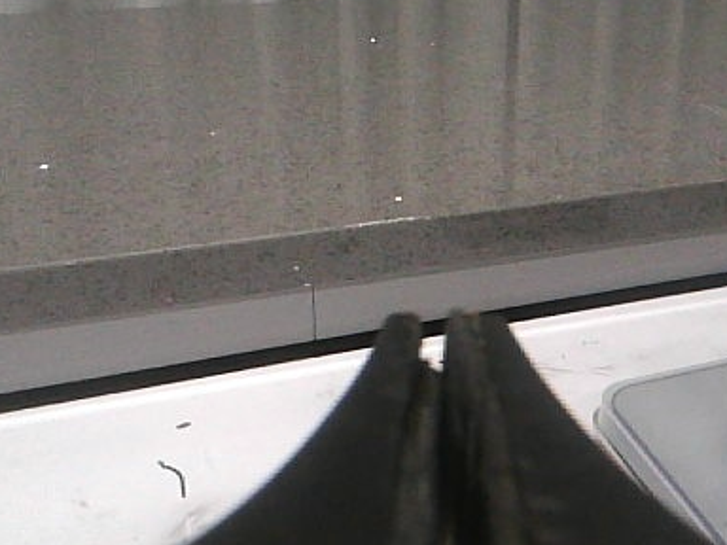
closest to lens, the spot at (46, 125) or the spot at (548, 421)	the spot at (548, 421)
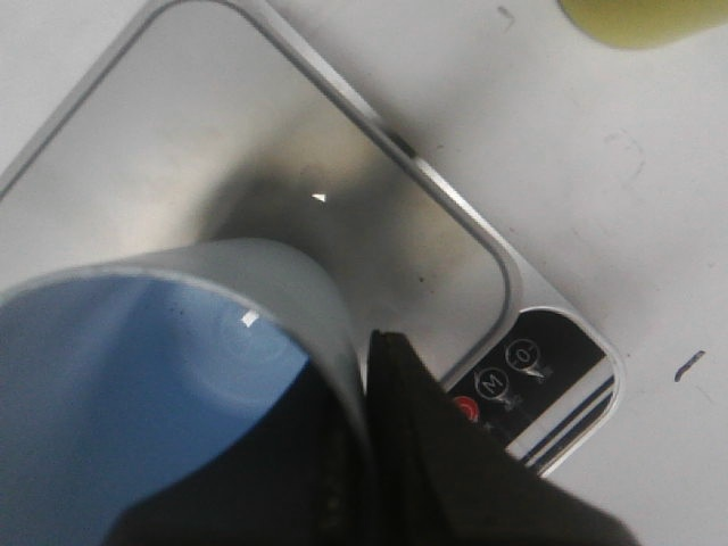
closest to lens, the spot at (106, 516) or the spot at (610, 150)	the spot at (106, 516)
